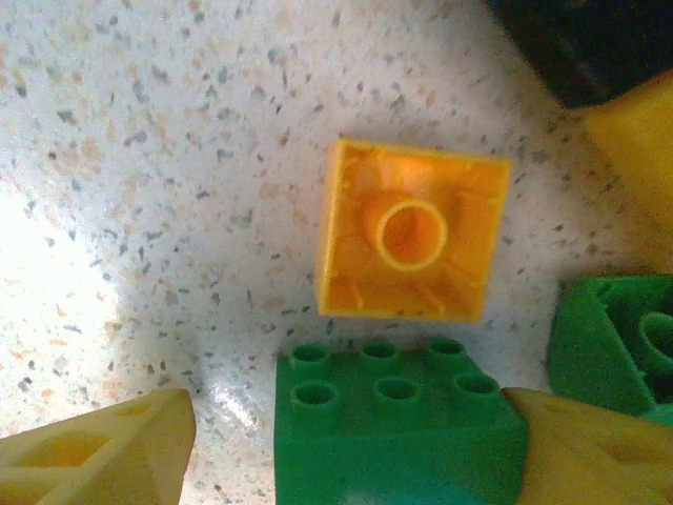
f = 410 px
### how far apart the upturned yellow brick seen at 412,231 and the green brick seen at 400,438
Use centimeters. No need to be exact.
Approx. 4 cm

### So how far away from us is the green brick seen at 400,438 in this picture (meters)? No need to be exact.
Approx. 0.07 m

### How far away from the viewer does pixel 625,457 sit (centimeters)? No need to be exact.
Approx. 7 cm

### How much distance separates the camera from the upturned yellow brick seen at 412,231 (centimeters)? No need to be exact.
Approx. 8 cm

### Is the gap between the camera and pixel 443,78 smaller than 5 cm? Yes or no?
No

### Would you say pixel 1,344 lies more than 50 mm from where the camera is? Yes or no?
Yes

